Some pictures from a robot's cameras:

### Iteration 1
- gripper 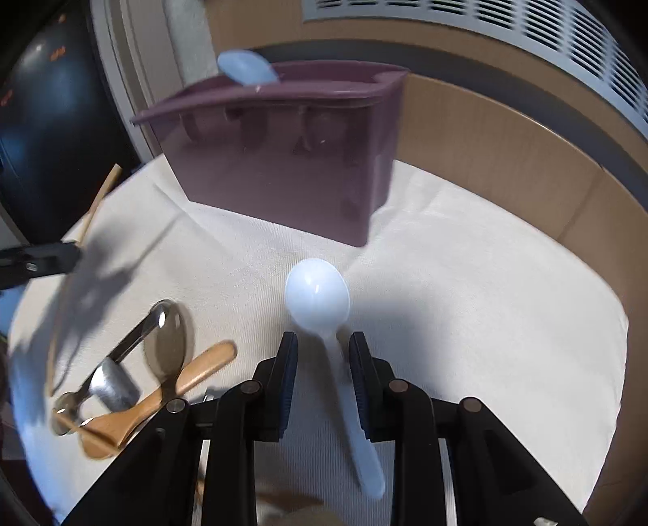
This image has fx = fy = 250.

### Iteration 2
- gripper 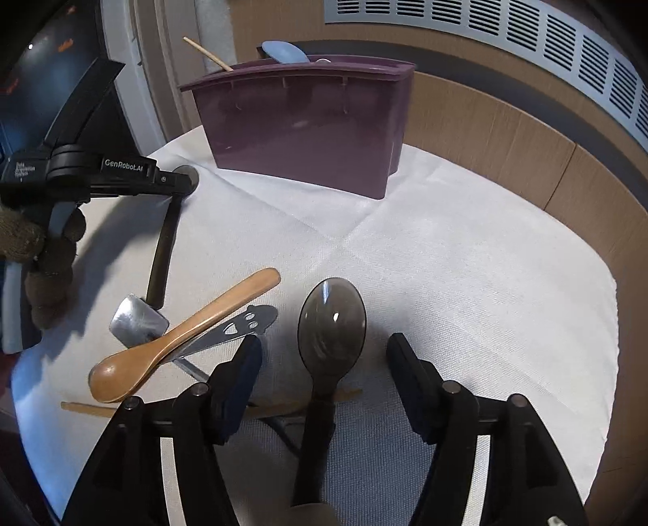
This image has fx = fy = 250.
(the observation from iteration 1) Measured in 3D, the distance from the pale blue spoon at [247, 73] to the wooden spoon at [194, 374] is 0.193 m.
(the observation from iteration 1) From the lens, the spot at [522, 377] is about 0.103 m away.
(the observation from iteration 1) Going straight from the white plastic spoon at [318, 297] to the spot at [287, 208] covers 0.065 m.
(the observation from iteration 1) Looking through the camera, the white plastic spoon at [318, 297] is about 0.142 m away.
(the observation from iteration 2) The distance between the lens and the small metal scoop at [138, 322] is 0.123 m.
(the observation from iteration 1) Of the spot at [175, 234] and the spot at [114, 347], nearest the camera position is the spot at [114, 347].
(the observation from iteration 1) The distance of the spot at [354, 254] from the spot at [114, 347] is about 0.186 m.
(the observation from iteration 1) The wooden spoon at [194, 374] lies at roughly 0.118 m from the camera.
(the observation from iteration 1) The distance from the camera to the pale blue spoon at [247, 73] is 0.122 m.
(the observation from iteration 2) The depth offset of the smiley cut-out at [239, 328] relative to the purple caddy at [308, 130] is -0.030 m.
